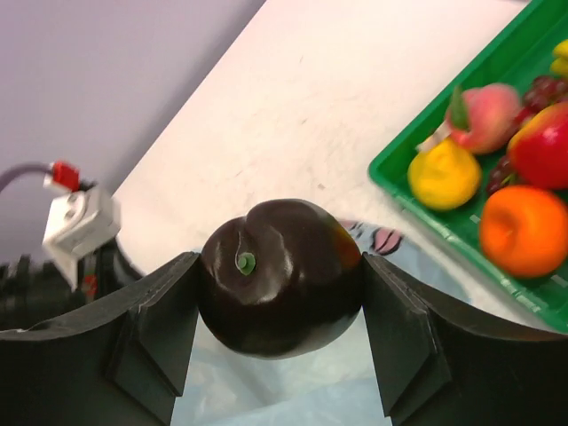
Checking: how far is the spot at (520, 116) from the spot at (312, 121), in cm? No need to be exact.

~28cm

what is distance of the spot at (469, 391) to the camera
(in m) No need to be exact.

~0.06m

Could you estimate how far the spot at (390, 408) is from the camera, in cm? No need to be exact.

~11cm

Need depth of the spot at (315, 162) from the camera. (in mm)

~521mm

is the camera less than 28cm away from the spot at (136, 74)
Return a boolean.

false

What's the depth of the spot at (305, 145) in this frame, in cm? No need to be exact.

~54cm

